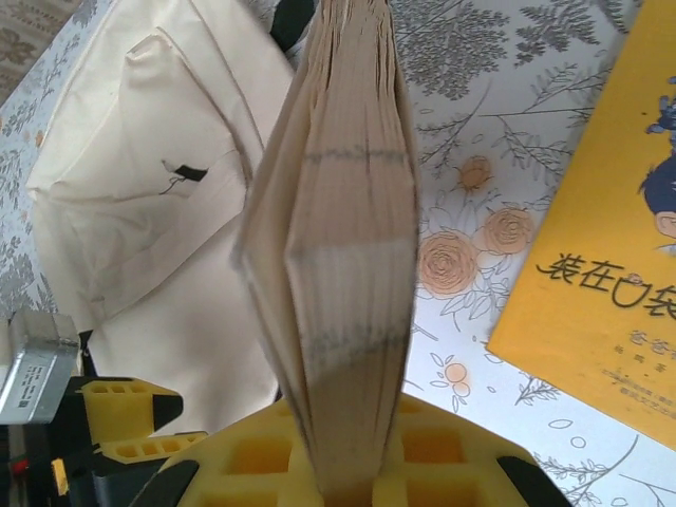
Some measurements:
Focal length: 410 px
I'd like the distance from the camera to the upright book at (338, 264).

The upright book at (338, 264) sits about 5.3 centimetres away.

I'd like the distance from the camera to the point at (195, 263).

The point at (195, 263) sits about 34.0 centimetres away.

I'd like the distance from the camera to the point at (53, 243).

The point at (53, 243) sits about 49.3 centimetres away.

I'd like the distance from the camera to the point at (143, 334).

The point at (143, 334) sits about 37.4 centimetres away.

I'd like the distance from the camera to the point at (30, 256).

The point at (30, 256) sits about 54.1 centimetres away.

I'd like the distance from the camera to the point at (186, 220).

The point at (186, 220) sits about 33.1 centimetres away.

